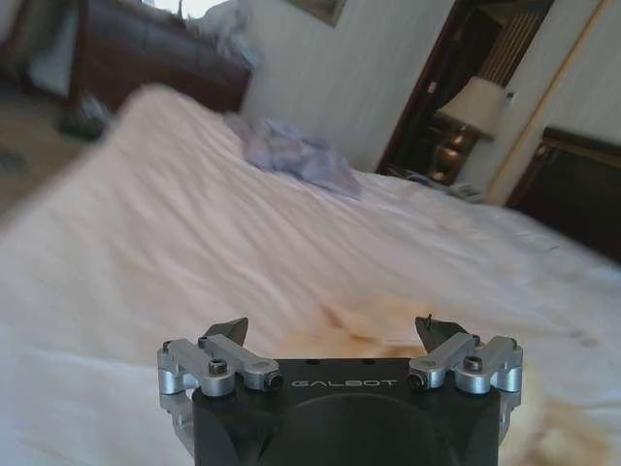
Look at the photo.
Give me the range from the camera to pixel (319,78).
343.7 cm, roughly.
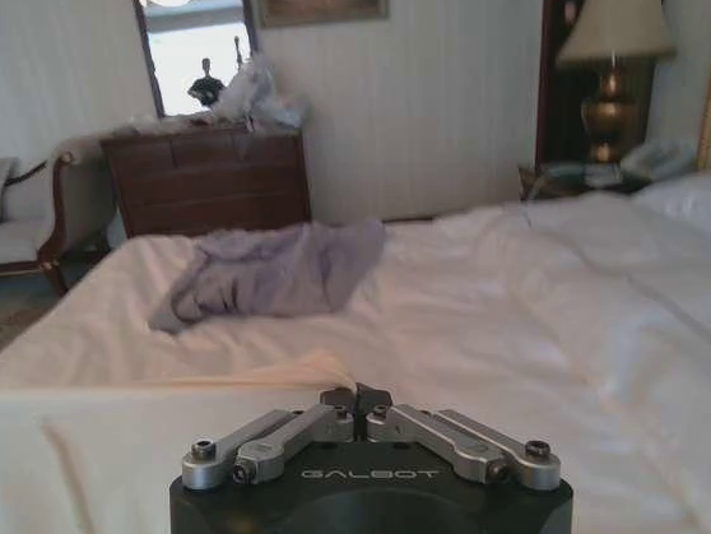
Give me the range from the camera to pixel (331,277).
111.9 cm, roughly.
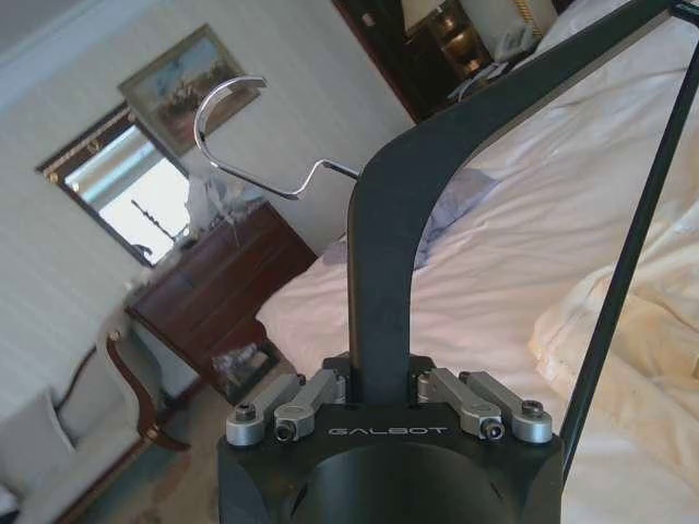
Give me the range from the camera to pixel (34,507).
242.1 cm, roughly.
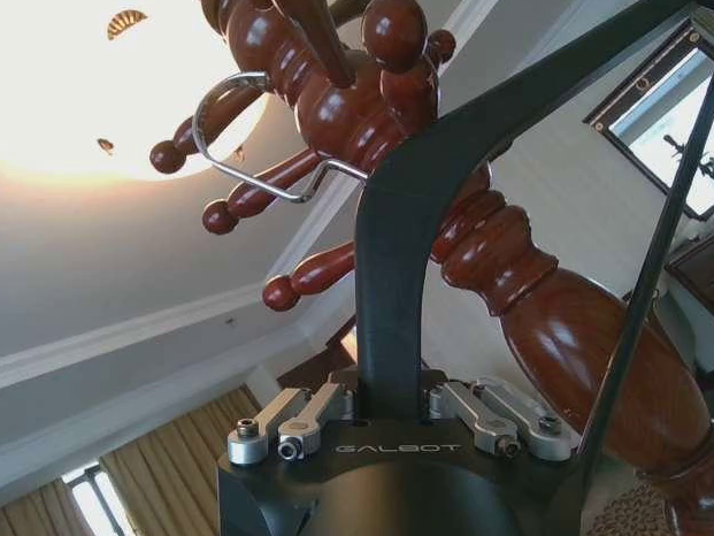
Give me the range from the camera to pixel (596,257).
307.0 cm, roughly.
